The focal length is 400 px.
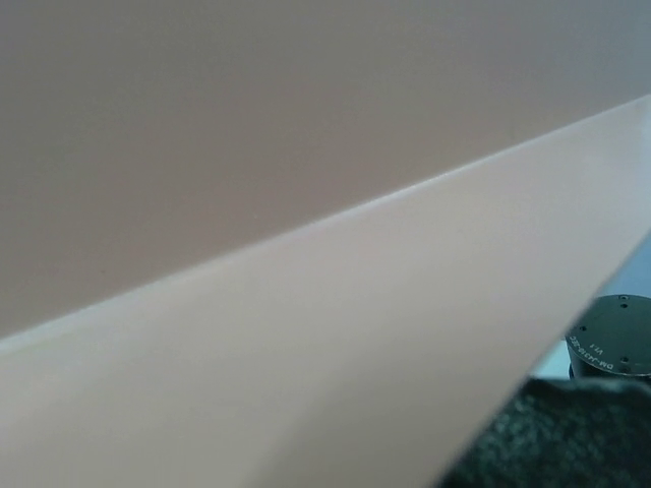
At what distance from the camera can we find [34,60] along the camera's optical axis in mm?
64

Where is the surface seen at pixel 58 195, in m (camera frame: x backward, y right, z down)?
(-0.067, -0.045, -0.009)

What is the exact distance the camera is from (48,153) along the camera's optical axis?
0.215 feet

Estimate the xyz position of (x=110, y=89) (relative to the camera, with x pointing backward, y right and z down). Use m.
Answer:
(-0.070, -0.038, -0.028)

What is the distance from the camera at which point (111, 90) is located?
7.0 cm

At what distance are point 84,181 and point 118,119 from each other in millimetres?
13

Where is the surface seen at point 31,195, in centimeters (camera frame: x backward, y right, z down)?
(-6.5, -4.8, -0.9)

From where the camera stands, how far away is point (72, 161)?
0.222ft

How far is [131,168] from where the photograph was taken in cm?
7.3

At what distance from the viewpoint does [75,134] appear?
0.222 feet

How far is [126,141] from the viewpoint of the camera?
72 millimetres

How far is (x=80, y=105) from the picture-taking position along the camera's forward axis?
6.8 centimetres

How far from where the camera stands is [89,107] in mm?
68
